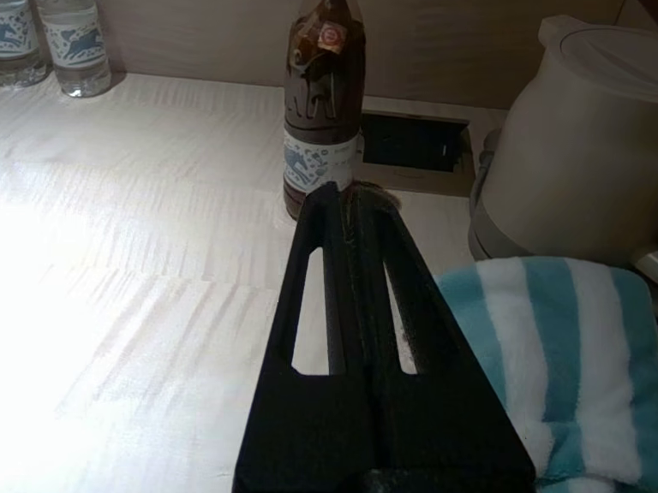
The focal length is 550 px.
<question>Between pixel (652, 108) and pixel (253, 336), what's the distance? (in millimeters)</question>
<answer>305 mm</answer>
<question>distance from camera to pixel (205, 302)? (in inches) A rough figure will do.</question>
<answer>17 in</answer>
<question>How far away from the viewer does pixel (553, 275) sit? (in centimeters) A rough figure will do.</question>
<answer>38 cm</answer>
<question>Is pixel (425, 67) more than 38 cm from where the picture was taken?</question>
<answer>yes</answer>
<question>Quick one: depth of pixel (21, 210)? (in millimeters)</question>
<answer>505 mm</answer>
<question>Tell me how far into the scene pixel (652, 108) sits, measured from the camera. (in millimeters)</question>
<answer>331 mm</answer>
